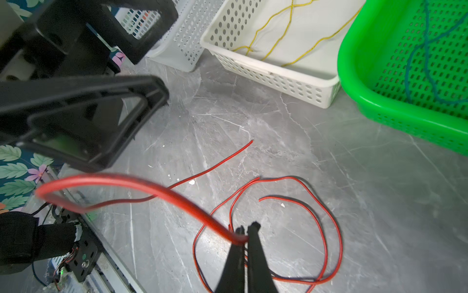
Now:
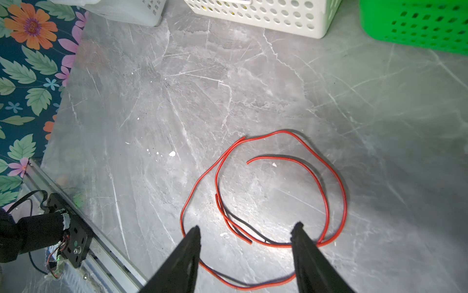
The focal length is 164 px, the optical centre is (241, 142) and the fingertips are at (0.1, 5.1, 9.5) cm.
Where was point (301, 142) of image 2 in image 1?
[306, 189]
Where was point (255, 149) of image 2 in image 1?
[266, 189]
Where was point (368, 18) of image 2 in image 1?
[361, 106]
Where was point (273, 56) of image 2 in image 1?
[287, 114]
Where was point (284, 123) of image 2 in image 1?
[293, 170]
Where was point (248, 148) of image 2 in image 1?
[261, 187]
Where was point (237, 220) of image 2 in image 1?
[246, 251]
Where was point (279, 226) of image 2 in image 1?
[284, 261]
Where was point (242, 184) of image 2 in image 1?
[253, 218]
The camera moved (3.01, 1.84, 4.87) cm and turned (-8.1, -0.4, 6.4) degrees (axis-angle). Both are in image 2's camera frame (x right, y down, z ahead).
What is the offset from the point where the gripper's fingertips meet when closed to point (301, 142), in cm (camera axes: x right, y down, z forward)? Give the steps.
Match in image 1: (306, 189)
Lens distortion: small, but non-square pixels can throw off triangulation
Depth by eye ≈ 19.4 cm
Right of the camera = (x − centre x) × depth / focal length = (301 − 241) × 19.4 / 164 = 7.1 cm
Down from the camera = (y − centre y) × depth / focal length = (142 − 142) × 19.4 / 164 = 0.0 cm
From the fingertips = (right, down, depth) − fingertips = (7.1, 0.0, 19.4) − (0.1, 5.1, 9.5) = (7.0, -5.1, 9.9) cm
If I closed now, would that point be between the fingertips? no
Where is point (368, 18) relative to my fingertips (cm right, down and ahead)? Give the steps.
Match in image 1: (361, 106)
Lens distortion: small, but non-square pixels can throw off triangulation
Depth by eye ≈ 15.6 cm
Right of the camera ≈ 12.1 cm
Down from the camera ≈ -11.0 cm
From the fingertips = (right, down, depth) − fingertips = (12.1, -11.0, 15.6) − (0.1, 5.1, 9.5) = (12.0, -16.1, 6.1) cm
If I closed now, would that point be between the fingertips? no
